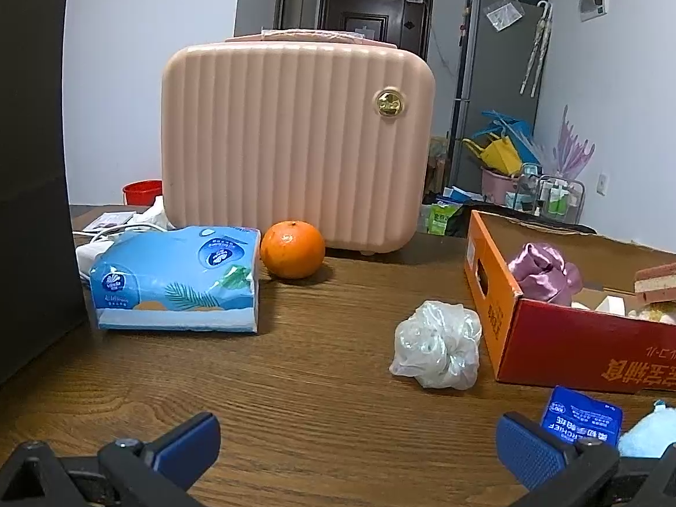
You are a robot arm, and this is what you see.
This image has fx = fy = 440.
Is the strip of image to the left of the blue tissue pack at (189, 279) wider than the strip to its right?
No.
To approach the blue tissue pack from the side away from the orange at (292, 250), do I come in from the right or left, in the camera view?
Left.
